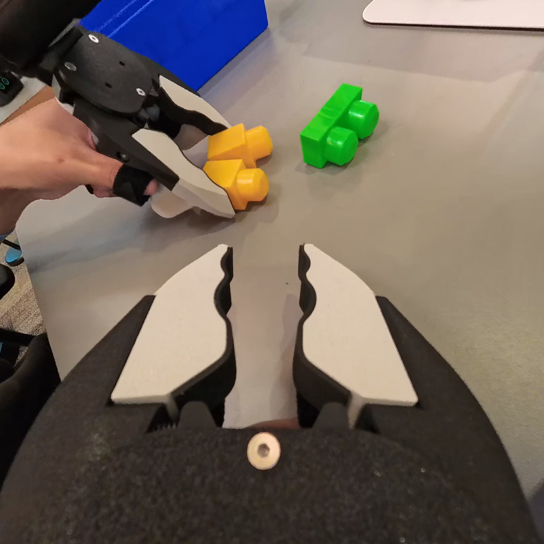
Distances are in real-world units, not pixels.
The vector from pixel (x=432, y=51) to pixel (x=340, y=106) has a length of 131 millimeters.
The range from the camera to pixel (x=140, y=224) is 284 millimeters.
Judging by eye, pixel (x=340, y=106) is 215 millimeters from the camera.
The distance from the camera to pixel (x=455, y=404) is 62 millimeters.
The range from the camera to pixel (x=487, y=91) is 213 millimeters.
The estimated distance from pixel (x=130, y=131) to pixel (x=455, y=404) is 221 millimeters.
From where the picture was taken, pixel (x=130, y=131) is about 178 millimeters away.
